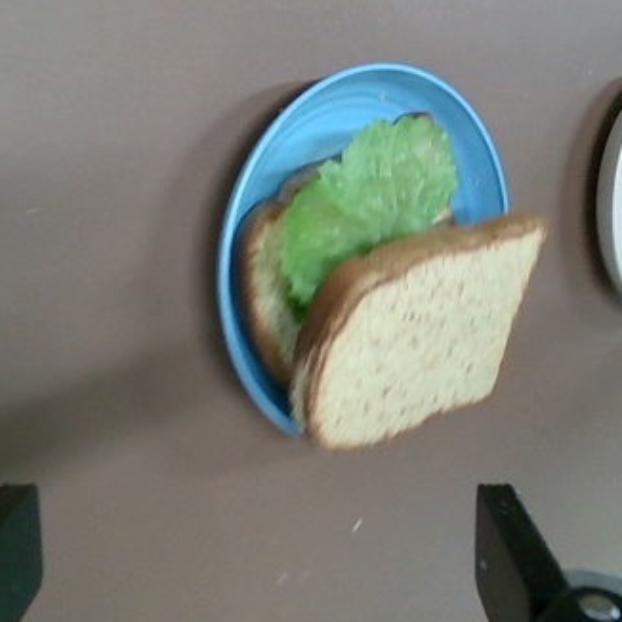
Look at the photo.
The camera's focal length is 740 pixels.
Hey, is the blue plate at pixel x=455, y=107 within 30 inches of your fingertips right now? Yes
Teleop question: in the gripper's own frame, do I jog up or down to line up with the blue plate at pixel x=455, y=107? Up
